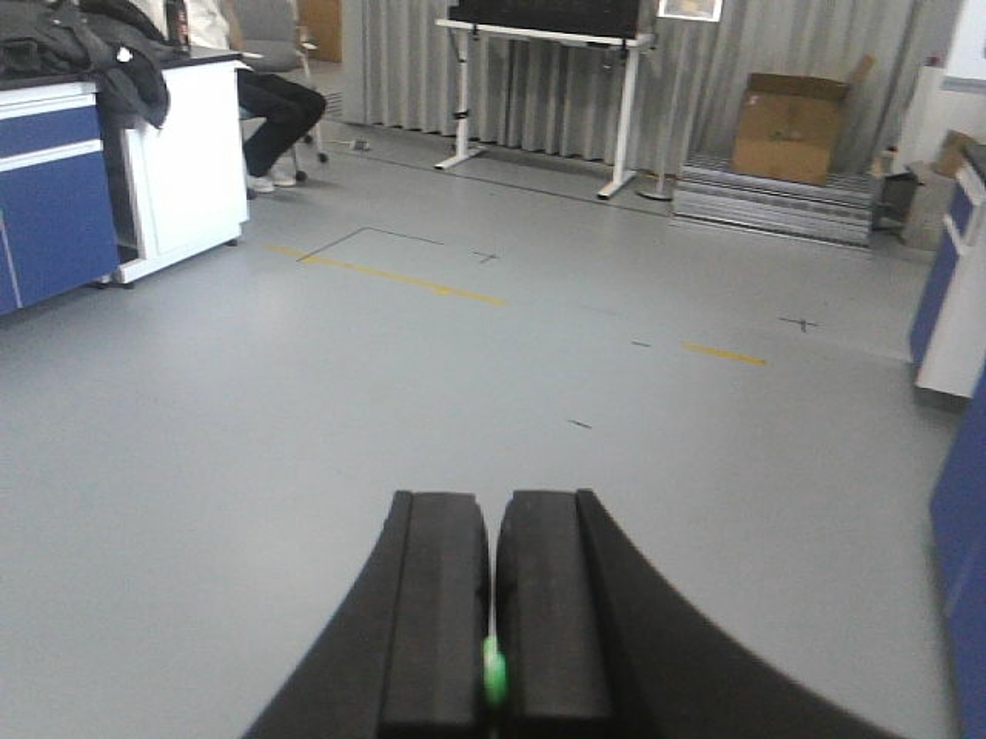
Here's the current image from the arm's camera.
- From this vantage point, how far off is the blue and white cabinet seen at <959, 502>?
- 60.6 inches.
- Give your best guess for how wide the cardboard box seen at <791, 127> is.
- 19.0 inches.
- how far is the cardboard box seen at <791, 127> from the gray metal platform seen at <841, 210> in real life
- 19.3 inches.
